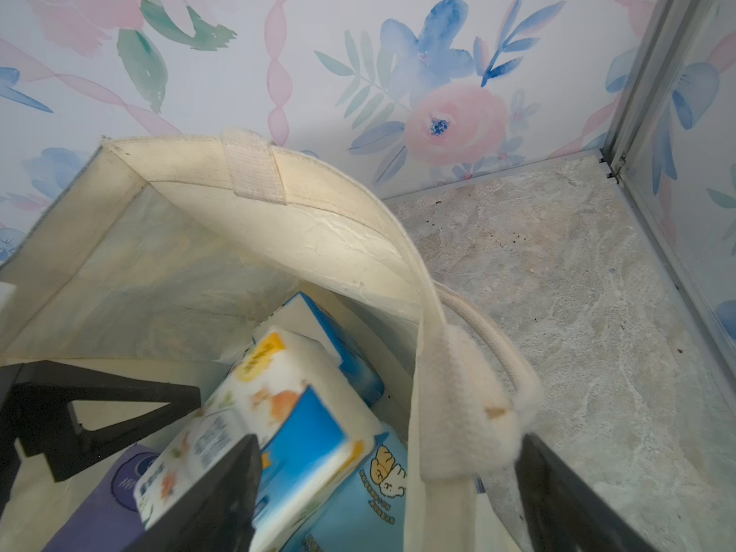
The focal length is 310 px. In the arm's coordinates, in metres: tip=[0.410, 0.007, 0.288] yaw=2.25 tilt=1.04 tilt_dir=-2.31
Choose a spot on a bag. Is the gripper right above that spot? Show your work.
Bag: at (189, 231)
Spot straight below the gripper: (460, 473)
Gap right in the picture ≈ -0.177 m
Gap up in the picture ≈ 0.145 m
Picture right, in the arm's axes = (cos(yaw), sin(yaw)) = (cos(2.25), sin(2.25)) = (-0.628, 0.778)
Picture up, in the arm's axes = (-sin(yaw), cos(yaw)) = (-0.778, -0.628)
Move = gap right × picture right + gap up × picture up = -0.177 × (-0.628, 0.778) + 0.145 × (-0.778, -0.628) = (-0.002, -0.229) m
Target = tip + move = (0.410, 0.007) + (-0.002, -0.229) = (0.408, -0.222) m
Distance to move = √((-0.002)² + (-0.229)²) = 0.229 m
Lined up (within 0.02 m)? 0.229 ≥ 0.02, so no
